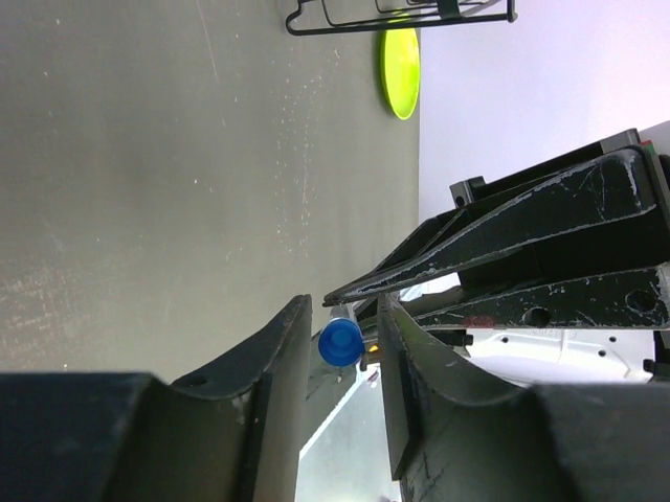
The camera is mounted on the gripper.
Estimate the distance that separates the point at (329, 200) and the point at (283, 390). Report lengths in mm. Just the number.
402
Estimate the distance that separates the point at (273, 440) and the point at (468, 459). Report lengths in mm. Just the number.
39
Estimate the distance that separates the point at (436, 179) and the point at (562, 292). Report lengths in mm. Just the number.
714
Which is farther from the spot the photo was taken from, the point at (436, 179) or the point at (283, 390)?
point at (436, 179)
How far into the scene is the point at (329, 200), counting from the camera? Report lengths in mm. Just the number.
475
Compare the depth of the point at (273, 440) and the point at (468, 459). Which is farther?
point at (273, 440)
